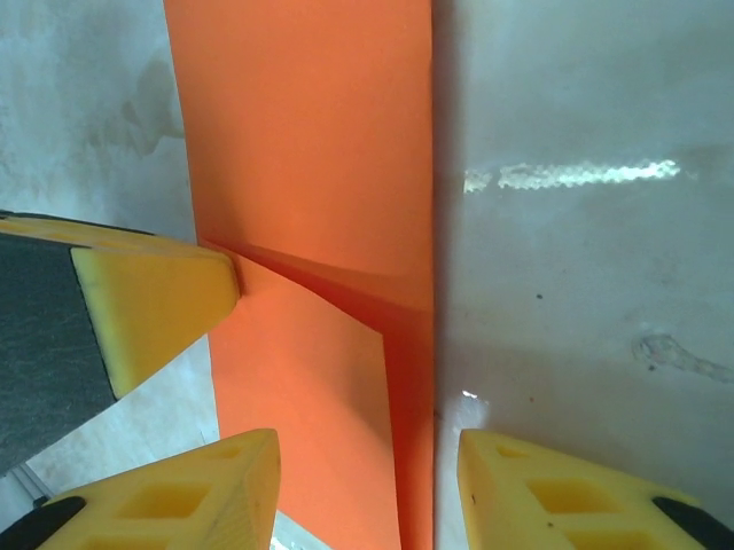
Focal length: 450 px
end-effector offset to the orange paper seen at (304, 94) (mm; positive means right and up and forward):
(-15, 66, 43)
